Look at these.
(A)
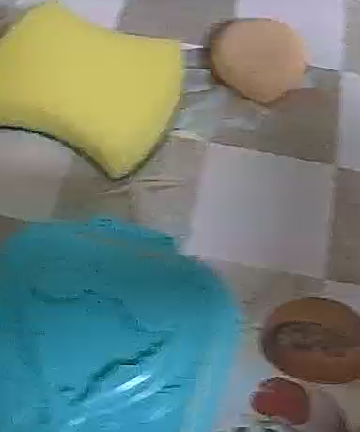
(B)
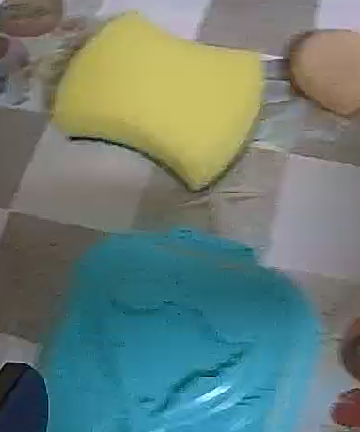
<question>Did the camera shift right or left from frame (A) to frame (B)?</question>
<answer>Left</answer>
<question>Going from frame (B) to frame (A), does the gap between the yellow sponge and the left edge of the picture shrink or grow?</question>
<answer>Shrink</answer>
